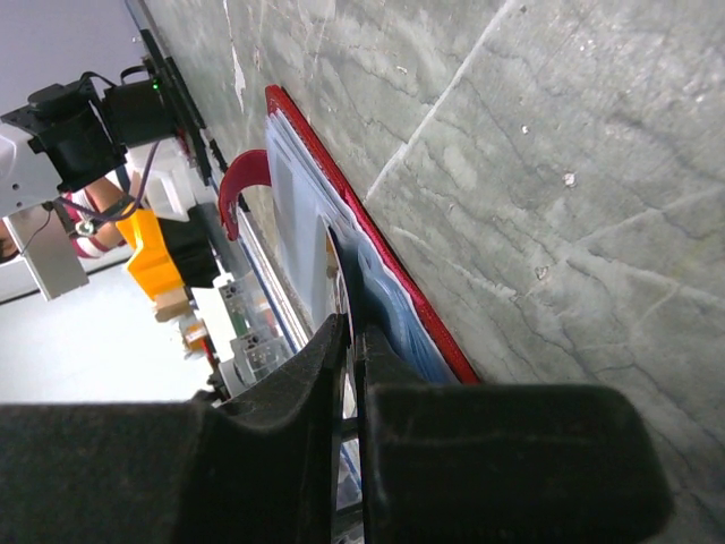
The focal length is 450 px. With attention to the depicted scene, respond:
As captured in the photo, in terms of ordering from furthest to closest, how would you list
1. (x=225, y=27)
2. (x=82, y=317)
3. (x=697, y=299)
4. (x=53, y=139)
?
(x=82, y=317) > (x=53, y=139) > (x=225, y=27) > (x=697, y=299)

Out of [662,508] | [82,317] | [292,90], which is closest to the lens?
[662,508]

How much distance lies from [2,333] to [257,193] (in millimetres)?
3257

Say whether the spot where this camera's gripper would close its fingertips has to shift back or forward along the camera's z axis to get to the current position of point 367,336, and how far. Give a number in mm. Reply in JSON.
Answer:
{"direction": "back", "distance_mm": 29}

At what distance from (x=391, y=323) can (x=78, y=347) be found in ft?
10.584

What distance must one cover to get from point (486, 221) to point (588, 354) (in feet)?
0.096

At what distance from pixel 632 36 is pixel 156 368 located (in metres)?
3.163

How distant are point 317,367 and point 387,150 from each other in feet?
0.177

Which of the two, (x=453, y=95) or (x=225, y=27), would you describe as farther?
(x=225, y=27)

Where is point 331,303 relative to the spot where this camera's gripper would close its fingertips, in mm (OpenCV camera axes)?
(-13, -3, 27)

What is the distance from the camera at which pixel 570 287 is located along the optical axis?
71mm

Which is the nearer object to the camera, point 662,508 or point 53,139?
point 662,508

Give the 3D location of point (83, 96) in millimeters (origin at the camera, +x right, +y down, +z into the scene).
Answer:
(-279, -167, 427)

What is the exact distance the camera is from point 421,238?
0.360 ft

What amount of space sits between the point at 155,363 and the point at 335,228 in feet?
10.078

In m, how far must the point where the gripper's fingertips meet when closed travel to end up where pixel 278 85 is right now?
0.092

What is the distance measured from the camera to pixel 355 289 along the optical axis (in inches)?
5.93

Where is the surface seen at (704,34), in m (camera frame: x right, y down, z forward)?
(0.033, -0.023, 0.043)

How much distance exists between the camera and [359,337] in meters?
0.123

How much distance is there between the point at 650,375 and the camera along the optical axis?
0.064 metres

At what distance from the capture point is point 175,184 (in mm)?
805

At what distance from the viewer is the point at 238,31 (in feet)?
0.609

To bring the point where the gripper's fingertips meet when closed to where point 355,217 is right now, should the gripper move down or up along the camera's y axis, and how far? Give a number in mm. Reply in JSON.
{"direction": "up", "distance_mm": 32}

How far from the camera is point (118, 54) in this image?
2.286ft

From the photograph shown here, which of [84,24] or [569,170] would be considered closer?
[569,170]

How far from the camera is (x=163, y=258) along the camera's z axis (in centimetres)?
86.1

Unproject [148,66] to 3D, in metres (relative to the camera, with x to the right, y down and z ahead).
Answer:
(-0.249, -0.227, 0.494)
